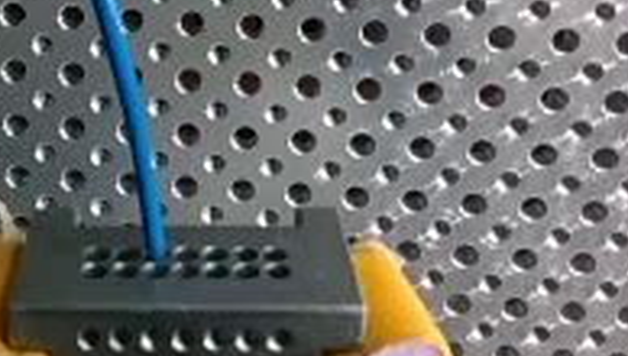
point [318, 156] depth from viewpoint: 34 cm
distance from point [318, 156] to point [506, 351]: 11 cm
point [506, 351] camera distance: 38 cm
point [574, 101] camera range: 34 cm
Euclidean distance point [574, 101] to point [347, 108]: 7 cm
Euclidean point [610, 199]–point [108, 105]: 18 cm
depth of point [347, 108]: 33 cm
